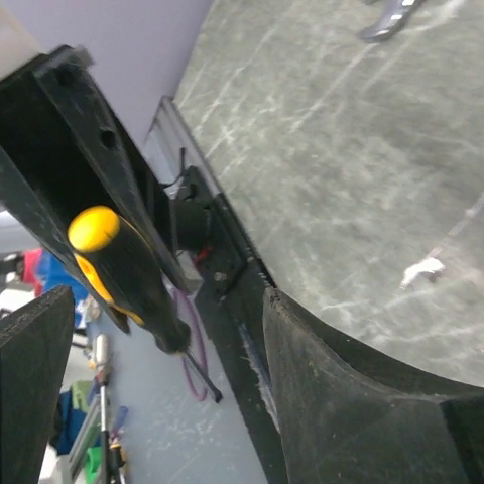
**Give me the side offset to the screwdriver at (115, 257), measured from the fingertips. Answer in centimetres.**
Left 2.2cm.

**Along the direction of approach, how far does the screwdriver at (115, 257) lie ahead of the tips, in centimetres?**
2.4cm.

